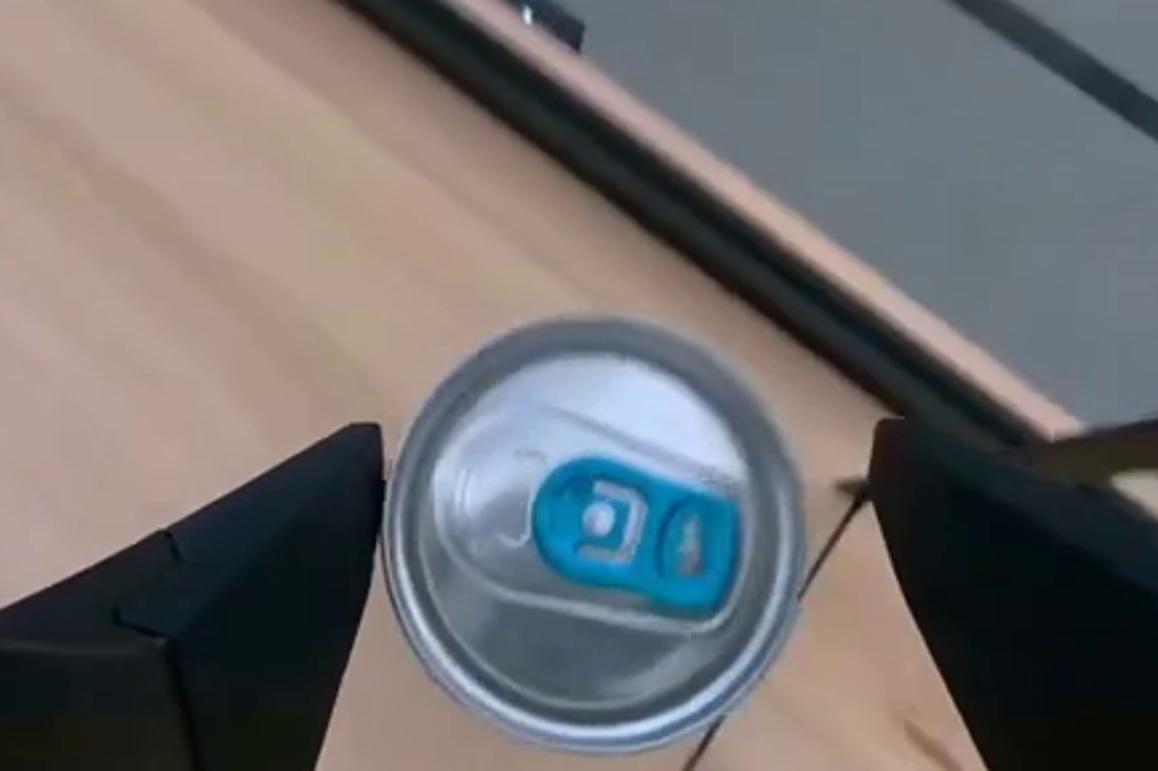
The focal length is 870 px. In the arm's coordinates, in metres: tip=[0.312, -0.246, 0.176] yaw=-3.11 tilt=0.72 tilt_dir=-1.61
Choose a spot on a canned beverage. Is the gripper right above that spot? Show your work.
Canned beverage: pixel (596, 537)
Spot straight below the gripper: (642, 450)
Offset right in the image ≈ -0.006 m
Offset up in the image ≈ -0.011 m
Image right, in the arm's axes = (cos(yaw), sin(yaw)) = (cos(-3.11), sin(-3.11)) = (-1.000, -0.032)
Image up, in the arm's axes = (-sin(yaw), cos(yaw)) = (0.032, -1.000)
Move = offset right × image right + offset up × image up = -0.006 × (-1.000, -0.032) + (-0.011) × (0.032, -1.000) = (0.006, 0.011) m
Target = tip + move = (0.312, -0.246) + (0.006, 0.011) = (0.318, -0.235) m
Length of the move = √(0.006² + 0.011²) = 0.013 m
Lined up (within 0.02 m)? 0.013 < 0.02, so yes
